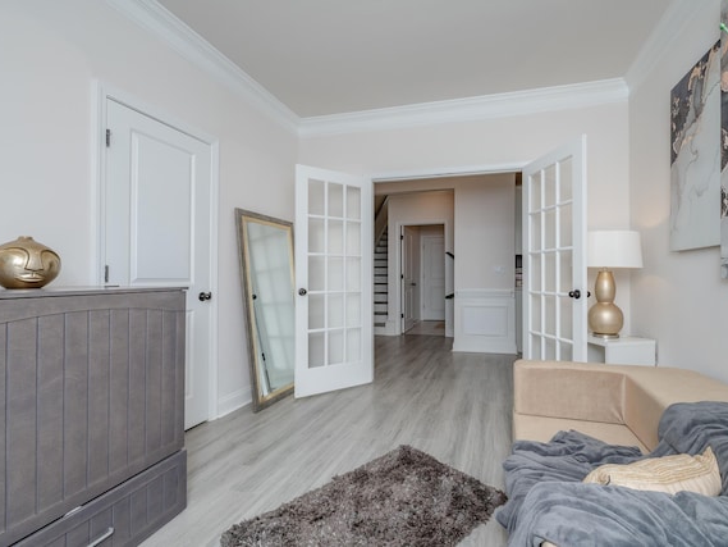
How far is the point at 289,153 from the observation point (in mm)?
4079

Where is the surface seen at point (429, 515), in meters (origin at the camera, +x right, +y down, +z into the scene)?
(0.28, 1.03, 1.69)

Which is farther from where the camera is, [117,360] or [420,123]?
[420,123]

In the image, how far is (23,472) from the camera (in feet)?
3.66

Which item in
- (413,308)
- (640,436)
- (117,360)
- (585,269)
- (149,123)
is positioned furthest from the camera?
(413,308)

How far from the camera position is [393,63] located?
3.06m

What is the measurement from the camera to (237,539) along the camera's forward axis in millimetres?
1518

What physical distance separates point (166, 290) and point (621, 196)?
3.54 metres

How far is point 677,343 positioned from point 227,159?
3.34 meters

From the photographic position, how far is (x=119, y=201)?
2.16m

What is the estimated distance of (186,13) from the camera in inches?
95.0

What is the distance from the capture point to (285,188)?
13.0 feet

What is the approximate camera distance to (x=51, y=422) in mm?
1195

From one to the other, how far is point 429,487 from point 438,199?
592 cm

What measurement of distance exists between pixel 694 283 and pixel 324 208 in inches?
107

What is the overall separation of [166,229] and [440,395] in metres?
2.59

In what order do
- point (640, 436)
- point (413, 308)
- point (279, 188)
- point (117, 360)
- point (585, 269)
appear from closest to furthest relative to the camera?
point (117, 360) → point (640, 436) → point (585, 269) → point (279, 188) → point (413, 308)

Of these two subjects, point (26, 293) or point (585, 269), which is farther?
point (585, 269)

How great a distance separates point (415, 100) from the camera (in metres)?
3.72

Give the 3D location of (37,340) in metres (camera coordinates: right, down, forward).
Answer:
(-0.99, 0.20, 1.16)

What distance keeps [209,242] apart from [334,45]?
168 cm

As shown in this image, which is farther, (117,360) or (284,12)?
(284,12)

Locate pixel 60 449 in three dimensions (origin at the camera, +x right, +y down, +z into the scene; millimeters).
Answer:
(-965, 557, 1219)
